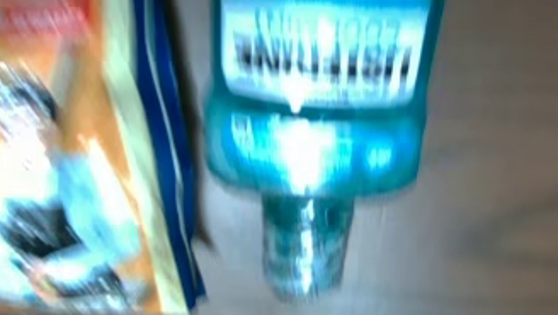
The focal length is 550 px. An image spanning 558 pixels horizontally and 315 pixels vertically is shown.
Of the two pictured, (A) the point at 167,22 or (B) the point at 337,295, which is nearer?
(A) the point at 167,22

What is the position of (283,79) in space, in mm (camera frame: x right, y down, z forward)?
(2, -21, 150)

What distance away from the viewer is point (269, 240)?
19.2 cm

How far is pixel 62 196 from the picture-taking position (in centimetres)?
17.4

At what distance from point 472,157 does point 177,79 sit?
11.4 centimetres

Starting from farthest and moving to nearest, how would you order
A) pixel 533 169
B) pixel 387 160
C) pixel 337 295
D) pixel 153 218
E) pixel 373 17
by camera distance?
pixel 337 295 > pixel 533 169 > pixel 153 218 > pixel 387 160 > pixel 373 17

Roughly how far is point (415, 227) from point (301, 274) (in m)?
0.06

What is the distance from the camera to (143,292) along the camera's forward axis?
0.657ft

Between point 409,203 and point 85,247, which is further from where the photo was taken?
point 409,203

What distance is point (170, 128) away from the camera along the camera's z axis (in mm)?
188

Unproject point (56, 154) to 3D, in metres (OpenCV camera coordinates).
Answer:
(-0.064, -0.001, 0.166)

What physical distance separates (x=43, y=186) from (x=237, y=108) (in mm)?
63

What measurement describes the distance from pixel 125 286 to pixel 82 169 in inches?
1.90

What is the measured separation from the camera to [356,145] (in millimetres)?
163

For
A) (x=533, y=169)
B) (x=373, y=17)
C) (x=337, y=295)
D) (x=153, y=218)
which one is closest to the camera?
(x=373, y=17)

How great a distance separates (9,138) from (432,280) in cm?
17.5

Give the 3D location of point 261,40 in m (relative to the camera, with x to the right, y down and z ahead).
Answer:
(-0.004, -0.030, 0.147)

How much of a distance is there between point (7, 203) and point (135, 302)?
0.06 meters

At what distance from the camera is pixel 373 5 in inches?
5.68

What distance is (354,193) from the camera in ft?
0.56

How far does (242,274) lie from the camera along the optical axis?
241 mm

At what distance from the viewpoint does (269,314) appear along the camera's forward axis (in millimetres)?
251
